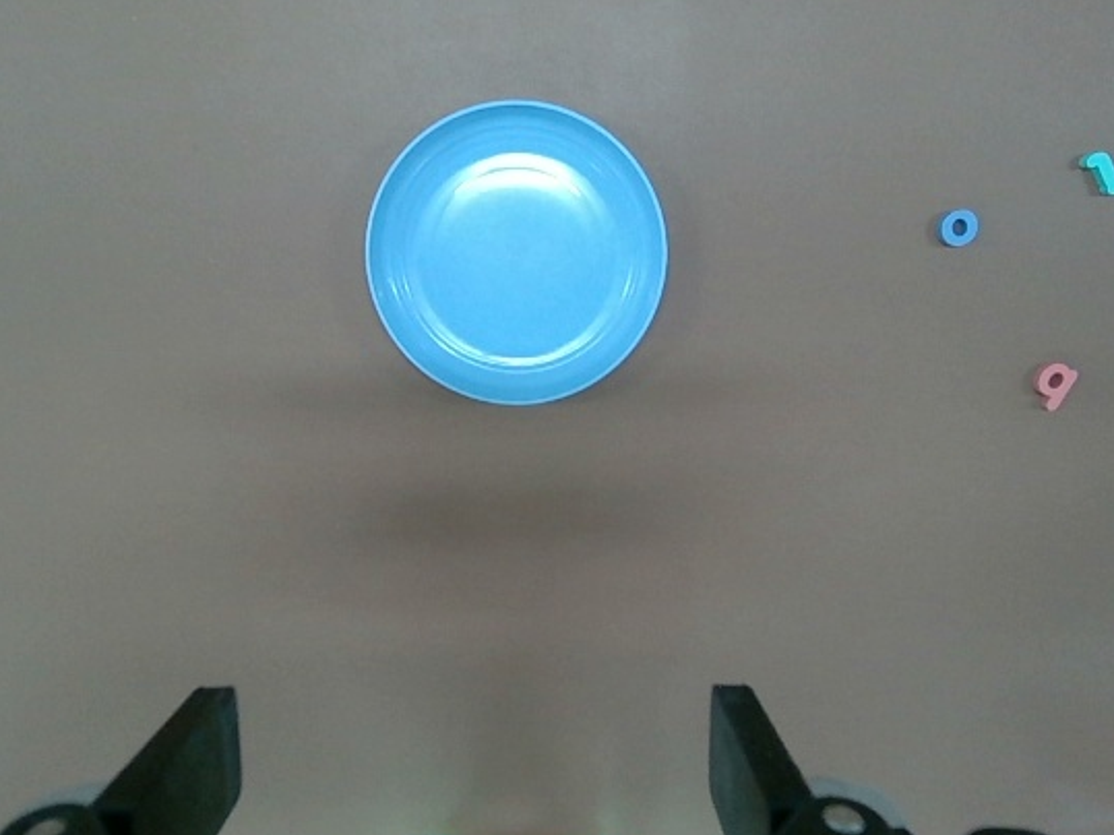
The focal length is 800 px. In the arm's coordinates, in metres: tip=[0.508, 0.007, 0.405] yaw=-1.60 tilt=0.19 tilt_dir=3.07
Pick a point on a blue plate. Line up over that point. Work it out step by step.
Blue plate: at (517, 236)
Where the gripper would land: (516, 327)
Gap right in the image ≈ 0.002 m
Gap up in the image ≈ 0.061 m
Image right, in the arm's axes = (cos(yaw), sin(yaw)) = (cos(-1.60), sin(-1.60)) = (-0.029, -1.000)
Image up, in the arm's axes = (-sin(yaw), cos(yaw)) = (1.000, -0.029)
Move = gap right * image right + gap up * image up = 0.002 * (-0.029, -1.000) + 0.061 * (1.000, -0.029) = (0.061, -0.004) m
New position = tip + move = (0.508, 0.007) + (0.061, -0.004) = (0.569, 0.003) m
Length of the move = sqrt(0.061^2 + (-0.004)^2) = 0.061 m
Lined up before the move (within 0.02 m)? 0.061 >= 0.02, so no
